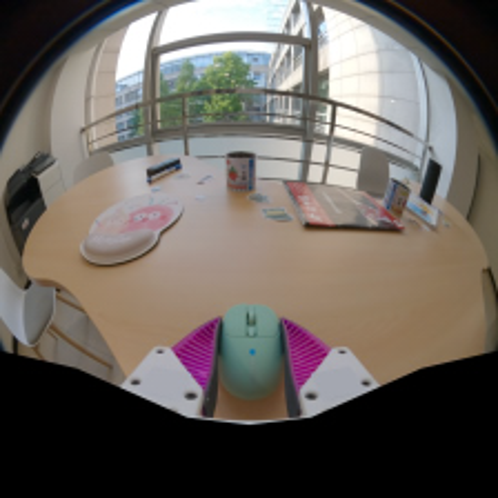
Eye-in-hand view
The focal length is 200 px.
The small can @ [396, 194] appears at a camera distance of 39.7 centimeters.
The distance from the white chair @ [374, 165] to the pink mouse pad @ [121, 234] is 163.7 centimeters.
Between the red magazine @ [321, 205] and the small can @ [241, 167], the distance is 19.7 centimeters.
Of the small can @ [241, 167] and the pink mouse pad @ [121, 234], the pink mouse pad is less tall.
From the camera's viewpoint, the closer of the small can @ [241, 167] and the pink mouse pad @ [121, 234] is the pink mouse pad.
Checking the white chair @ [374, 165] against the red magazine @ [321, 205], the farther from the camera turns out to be the white chair.
